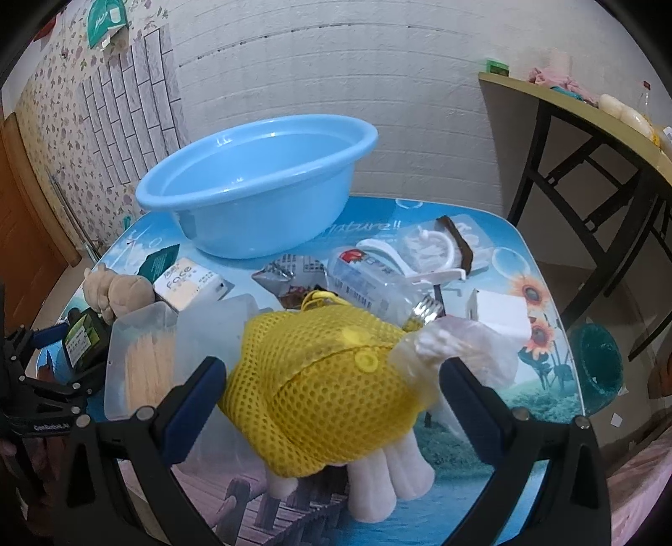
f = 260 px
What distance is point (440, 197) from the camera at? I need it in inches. 29.5 in
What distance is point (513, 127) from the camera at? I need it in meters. 0.510 m
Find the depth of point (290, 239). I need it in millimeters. 223 mm
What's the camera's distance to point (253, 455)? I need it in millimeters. 121 mm
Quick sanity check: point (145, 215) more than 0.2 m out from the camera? yep
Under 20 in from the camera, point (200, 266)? yep
